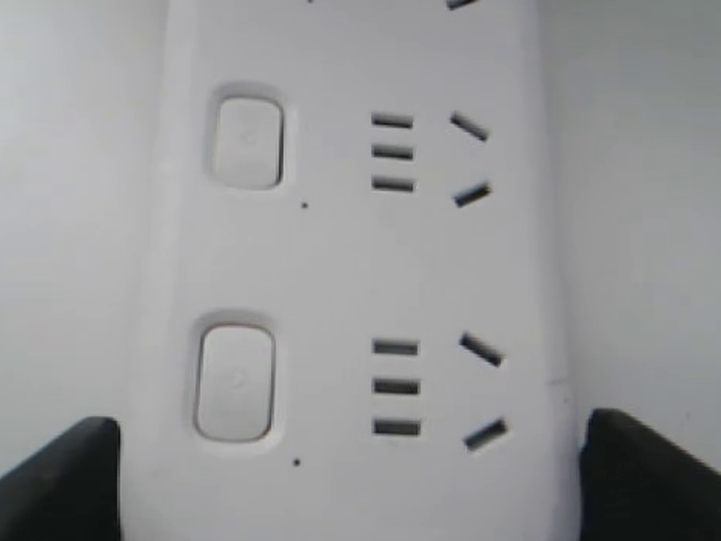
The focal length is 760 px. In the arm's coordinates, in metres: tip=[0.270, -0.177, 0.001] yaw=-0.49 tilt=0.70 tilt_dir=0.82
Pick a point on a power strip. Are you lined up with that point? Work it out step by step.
Power strip: pixel (362, 270)
Spot straight below the gripper: (354, 499)
Offset right in the picture ≈ 0.000 m
Offset up in the picture ≈ 0.035 m
Picture right, in the arm's axes = (cos(yaw), sin(yaw)) = (cos(-0.49), sin(-0.49)) = (0.882, -0.471)
Picture up, in the arm's axes = (-sin(yaw), cos(yaw)) = (0.471, 0.882)
Move = offset right × picture right + offset up × picture up = 0.000 × (0.882, -0.471) + 0.035 × (0.471, 0.882) = (0.016, 0.031) m
New position = tip + move = (0.270, -0.177) + (0.016, 0.031) = (0.286, -0.146) m
Distance to move = √(0.016² + 0.031²) = 0.035 m
Lined up (within 0.02 m)? 0.035 ≥ 0.02, so no
